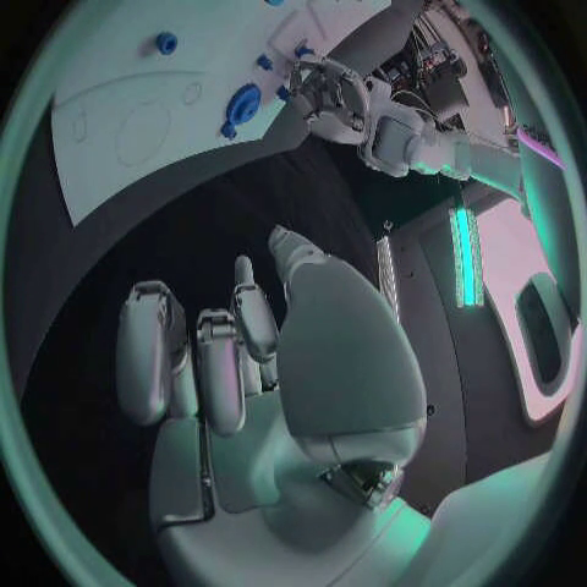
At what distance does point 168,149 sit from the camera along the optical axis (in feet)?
0.48

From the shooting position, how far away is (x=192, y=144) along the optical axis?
18.0cm

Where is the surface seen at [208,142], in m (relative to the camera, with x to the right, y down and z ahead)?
(-0.128, -0.193, 0.205)

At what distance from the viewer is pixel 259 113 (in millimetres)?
241

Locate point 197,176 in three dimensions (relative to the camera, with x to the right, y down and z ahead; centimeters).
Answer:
(-18.3, -18.8, 27.3)

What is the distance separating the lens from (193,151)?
192 millimetres

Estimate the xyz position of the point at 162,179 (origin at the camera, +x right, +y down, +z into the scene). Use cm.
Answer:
(-19.6, -14.1, 18.9)

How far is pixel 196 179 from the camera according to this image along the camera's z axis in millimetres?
275

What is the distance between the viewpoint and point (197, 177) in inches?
10.83

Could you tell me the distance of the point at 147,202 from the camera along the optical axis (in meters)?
0.19

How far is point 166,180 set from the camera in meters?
0.20

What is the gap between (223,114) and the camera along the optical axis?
17.6 cm
